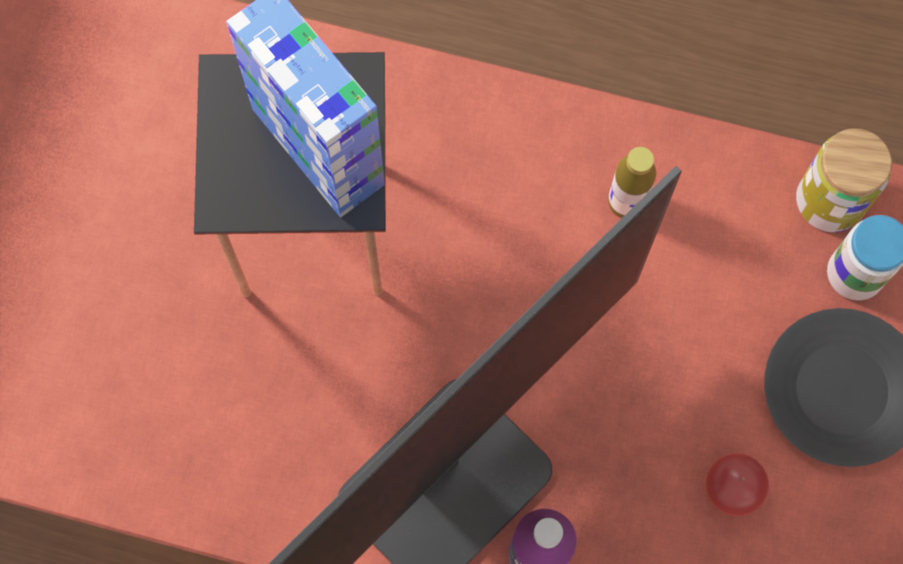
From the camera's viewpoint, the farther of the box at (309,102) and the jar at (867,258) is the jar.
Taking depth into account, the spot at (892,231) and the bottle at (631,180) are 31 cm apart.
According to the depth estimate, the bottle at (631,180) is 197 cm from the camera.
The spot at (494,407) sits 178 cm from the camera.
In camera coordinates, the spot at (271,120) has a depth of 173 cm.
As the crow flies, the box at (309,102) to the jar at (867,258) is 73 cm.
